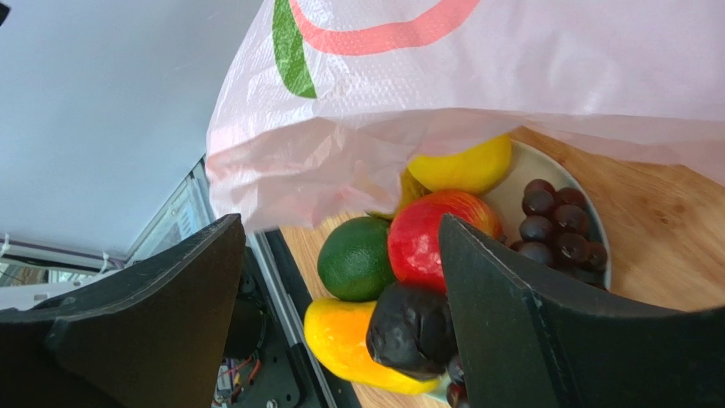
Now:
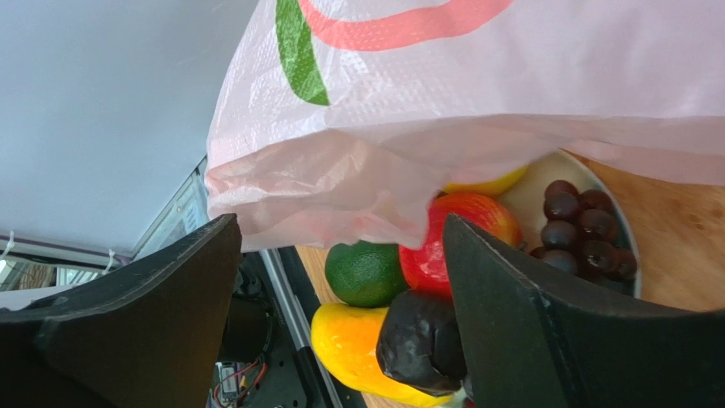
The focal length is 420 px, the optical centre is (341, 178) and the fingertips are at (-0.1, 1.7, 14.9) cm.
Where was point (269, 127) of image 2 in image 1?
[264, 117]
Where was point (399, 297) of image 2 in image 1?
[388, 289]
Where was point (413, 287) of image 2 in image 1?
[401, 279]
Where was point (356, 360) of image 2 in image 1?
[348, 351]
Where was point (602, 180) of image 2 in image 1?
[576, 179]
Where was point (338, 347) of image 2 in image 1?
[330, 339]
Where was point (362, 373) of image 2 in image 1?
[353, 363]
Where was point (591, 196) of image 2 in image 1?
[566, 194]
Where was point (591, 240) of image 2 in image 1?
[565, 233]
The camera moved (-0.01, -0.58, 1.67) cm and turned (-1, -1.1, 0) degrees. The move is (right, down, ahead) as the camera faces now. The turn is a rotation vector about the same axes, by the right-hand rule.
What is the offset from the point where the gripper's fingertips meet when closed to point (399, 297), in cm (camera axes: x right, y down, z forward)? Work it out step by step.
Same point in image 1: (388, 289)
Lens distortion: small
Corrected for the turn = (388, 289) rotated by (1, 1.1, 0) degrees = (396, 281)
Shift in y = 281 - 297 = -16 px
Pixels from centre = 281 - 178 = 103 px
Depth = (focal length * move down - pixels from centre * move ahead) / shift = (420 * (-0.58) - 103 * 1.67) / (-16) = (-243.6 - 172.01) / (-16) = -415.61 / (-16) = 26.0 cm
Right of the camera = (x - centre x) * depth / focal length = (399 - 341) * 26.0 / 420 = 3.6 cm
Down from the camera = (y - centre y) * depth / focal length = (297 - 178) * 26.0 / 420 = 7.4 cm
Offset = (right, down, depth) - fingertips = (3.6, 7.4, 26.0) - (-0.1, 1.7, 14.9) = (3.7, 5.7, 11.1) cm
Between the fingers? no
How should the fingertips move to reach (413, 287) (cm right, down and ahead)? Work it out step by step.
Same point in image 1: (401, 279)
Lens distortion: small
Corrected for the turn = (401, 279) rotated by (1, 1.1, 0) degrees = (409, 272)
Shift in y = 272 - 287 = -15 px
Pixels from centre = 272 - 178 = 94 px
Depth = (focal length * move down - pixels from centre * move ahead) / shift = (420 * (-0.58) - 94 * 1.67) / (-15) = (-243.6 - 156.98) / (-15) = -400.58 / (-15) = 26.7 cm
Right of the camera = (x - centre x) * depth / focal length = (413 - 341) * 26.7 / 420 = 4.6 cm
Down from the camera = (y - centre y) * depth / focal length = (287 - 178) * 26.7 / 420 = 6.9 cm
Offset = (right, down, depth) - fingertips = (4.6, 6.9, 26.7) - (-0.1, 1.7, 14.9) = (4.7, 5.2, 11.8) cm
Between the fingers? no
